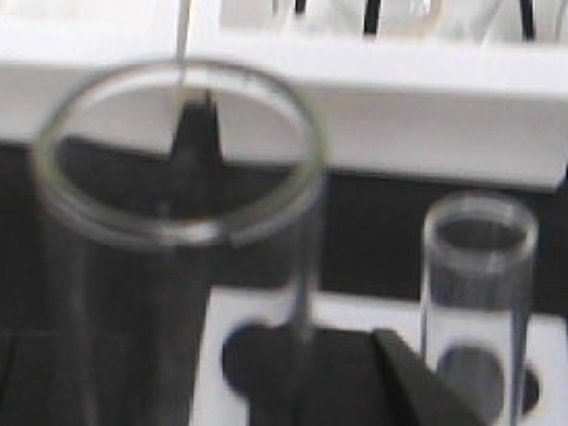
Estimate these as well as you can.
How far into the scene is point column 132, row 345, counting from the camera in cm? About 8.3 cm.
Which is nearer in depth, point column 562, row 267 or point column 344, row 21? Point column 562, row 267 is in front.
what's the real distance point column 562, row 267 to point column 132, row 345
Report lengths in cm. Best guess: 31.1 cm.
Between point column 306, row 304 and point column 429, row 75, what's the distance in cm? It's about 28.5 cm.
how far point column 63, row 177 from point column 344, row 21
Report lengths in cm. That's roughly 38.8 cm.
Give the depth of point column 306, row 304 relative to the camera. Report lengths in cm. I'd say 8.9 cm.
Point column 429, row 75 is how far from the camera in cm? That's 36.4 cm.
